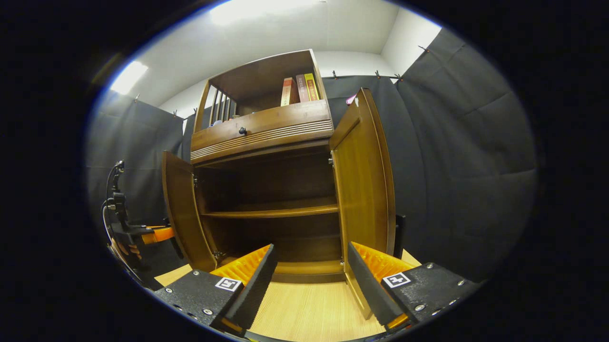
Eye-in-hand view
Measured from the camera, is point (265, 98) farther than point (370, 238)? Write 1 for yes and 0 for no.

1

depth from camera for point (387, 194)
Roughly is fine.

About 13 centimetres from the camera.

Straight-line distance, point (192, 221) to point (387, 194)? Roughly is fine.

Looks like 61 centimetres.

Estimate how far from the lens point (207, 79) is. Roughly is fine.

47 centimetres.

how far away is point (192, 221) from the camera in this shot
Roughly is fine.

The camera is 43 centimetres from point (192, 221).

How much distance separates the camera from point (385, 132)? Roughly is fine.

Approximately 76 centimetres.

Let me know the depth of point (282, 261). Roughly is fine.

Somewhere near 57 centimetres.

